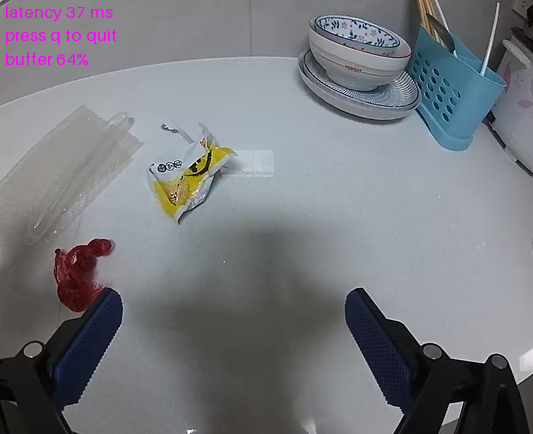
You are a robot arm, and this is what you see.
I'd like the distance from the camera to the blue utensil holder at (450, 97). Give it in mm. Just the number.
300
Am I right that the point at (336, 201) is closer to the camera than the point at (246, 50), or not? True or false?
true
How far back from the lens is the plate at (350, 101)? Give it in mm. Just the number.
315
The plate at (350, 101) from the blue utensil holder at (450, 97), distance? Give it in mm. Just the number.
157
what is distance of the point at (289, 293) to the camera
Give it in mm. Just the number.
236
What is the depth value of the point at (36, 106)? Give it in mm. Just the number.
377
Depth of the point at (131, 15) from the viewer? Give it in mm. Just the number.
323
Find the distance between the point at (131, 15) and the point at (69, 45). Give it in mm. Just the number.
142
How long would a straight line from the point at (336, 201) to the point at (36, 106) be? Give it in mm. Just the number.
571
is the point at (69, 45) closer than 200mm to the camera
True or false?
false
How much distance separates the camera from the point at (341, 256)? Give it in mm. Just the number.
255
